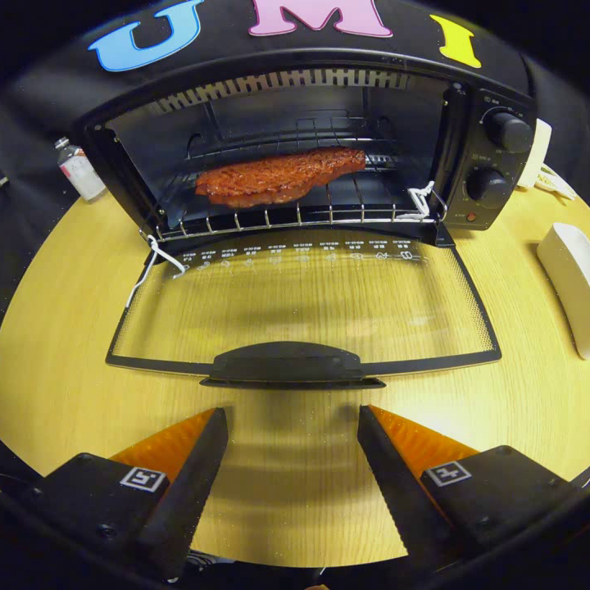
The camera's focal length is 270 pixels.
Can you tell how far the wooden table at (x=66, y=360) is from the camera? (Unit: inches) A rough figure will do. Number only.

9

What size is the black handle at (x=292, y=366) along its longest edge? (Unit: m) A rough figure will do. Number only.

0.11

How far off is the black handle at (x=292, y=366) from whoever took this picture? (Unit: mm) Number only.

180

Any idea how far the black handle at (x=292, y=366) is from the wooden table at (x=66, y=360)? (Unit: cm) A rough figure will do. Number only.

28

